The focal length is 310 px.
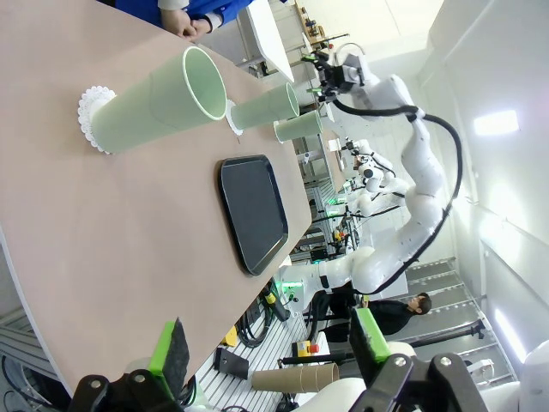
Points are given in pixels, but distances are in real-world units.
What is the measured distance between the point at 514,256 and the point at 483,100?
5.867 ft

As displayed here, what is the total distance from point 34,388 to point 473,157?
459.9cm

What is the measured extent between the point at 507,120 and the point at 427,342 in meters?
2.875

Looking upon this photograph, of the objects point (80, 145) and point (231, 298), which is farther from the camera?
point (231, 298)

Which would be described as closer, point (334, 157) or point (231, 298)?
point (231, 298)

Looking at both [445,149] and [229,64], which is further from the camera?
[445,149]

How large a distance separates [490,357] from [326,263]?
3.088 meters

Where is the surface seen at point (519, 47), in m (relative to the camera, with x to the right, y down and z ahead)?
(2.158, -1.419, 1.822)

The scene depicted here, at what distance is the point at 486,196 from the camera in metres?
3.286

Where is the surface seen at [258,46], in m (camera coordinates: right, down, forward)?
(-0.067, -0.743, 1.289)

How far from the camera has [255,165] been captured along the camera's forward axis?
0.820 metres

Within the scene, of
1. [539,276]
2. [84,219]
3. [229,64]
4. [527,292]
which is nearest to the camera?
[84,219]

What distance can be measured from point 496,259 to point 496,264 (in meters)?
0.077

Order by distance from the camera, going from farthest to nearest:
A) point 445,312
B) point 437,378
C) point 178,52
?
point 445,312, point 178,52, point 437,378

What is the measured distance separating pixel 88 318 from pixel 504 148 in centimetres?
364.8

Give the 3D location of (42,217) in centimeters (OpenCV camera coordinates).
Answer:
(-23.3, 0.8, 25.3)

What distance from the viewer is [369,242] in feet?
9.223

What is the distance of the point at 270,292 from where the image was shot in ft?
3.347

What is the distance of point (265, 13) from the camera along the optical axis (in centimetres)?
152.0

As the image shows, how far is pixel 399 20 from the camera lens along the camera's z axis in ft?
13.603

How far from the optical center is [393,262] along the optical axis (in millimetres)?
1021

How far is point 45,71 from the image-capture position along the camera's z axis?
0.876ft

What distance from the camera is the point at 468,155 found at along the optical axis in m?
3.631
